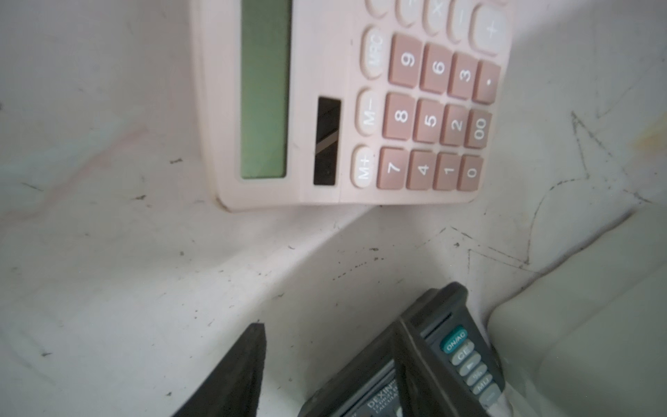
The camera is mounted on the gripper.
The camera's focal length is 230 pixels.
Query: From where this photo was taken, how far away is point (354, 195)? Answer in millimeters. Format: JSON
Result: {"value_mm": 106}
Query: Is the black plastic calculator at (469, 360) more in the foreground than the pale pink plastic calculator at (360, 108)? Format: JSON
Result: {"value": false}
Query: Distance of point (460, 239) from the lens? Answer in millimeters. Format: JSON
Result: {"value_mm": 153}
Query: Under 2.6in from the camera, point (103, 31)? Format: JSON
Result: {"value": false}
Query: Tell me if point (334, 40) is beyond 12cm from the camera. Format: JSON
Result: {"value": false}
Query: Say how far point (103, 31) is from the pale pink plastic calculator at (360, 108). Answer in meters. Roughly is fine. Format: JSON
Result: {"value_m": 0.10}
